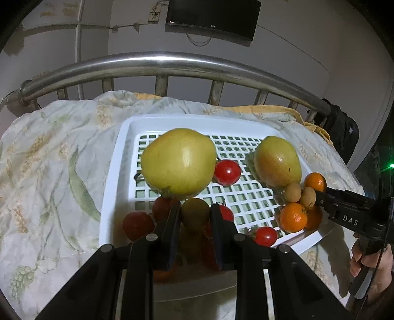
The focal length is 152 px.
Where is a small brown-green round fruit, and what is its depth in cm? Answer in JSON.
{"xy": [194, 213], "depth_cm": 10.6}
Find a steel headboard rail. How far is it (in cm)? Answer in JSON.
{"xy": [160, 61], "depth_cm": 26.0}
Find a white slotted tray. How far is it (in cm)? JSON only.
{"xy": [116, 157], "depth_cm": 16.4}
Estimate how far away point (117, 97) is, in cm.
27.5
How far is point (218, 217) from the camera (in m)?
0.097
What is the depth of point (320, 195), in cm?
15.0
